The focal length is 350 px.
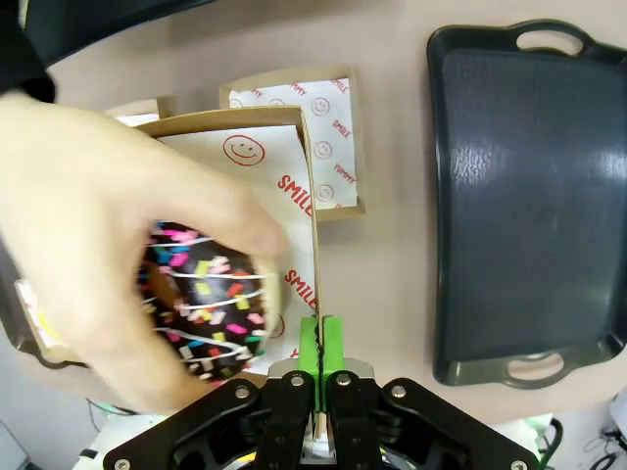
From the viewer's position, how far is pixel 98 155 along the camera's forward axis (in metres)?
0.098

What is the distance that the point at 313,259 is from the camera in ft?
0.487

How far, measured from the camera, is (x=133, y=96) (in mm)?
358

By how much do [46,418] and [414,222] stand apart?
2842mm

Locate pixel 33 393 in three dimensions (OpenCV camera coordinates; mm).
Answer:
(-1957, 1043, 1764)

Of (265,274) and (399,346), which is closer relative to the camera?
(265,274)

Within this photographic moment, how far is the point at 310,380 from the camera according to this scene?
0.103 m

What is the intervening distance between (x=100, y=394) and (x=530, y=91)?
774 mm

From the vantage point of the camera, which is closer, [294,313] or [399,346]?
[294,313]

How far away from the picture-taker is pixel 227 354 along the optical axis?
0.143 metres

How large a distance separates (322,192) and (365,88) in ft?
0.373

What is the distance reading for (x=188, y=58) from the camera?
1.108 ft

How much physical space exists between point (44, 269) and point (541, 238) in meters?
0.413

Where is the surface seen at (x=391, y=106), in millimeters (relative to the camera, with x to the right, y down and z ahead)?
(76, -135, 326)

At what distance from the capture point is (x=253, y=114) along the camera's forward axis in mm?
131

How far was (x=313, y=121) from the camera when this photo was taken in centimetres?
33.8

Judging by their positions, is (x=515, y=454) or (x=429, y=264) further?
(x=429, y=264)

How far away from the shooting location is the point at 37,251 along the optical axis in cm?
9.4

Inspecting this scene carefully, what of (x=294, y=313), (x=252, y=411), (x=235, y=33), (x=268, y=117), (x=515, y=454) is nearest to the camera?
(x=515, y=454)

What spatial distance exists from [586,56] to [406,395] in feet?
1.315

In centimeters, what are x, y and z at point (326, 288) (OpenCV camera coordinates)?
(1.4, 4.9, 39.2)

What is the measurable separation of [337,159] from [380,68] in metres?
0.102

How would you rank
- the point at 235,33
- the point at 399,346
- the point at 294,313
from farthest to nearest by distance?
the point at 399,346 > the point at 235,33 > the point at 294,313
